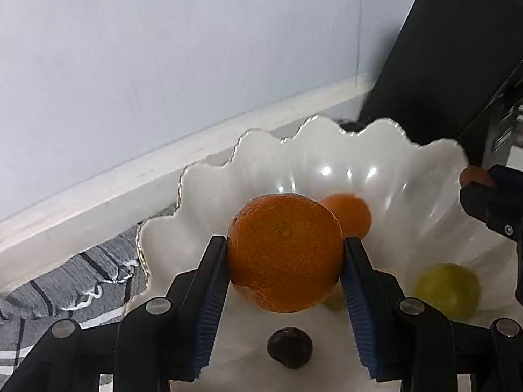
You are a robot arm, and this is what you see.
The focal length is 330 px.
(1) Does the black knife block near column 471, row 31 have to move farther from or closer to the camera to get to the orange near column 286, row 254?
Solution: closer
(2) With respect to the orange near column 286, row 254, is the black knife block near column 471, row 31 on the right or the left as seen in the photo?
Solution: right
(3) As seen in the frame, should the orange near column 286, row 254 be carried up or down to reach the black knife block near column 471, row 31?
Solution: up
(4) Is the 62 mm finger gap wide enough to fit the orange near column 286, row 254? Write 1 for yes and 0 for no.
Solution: 1
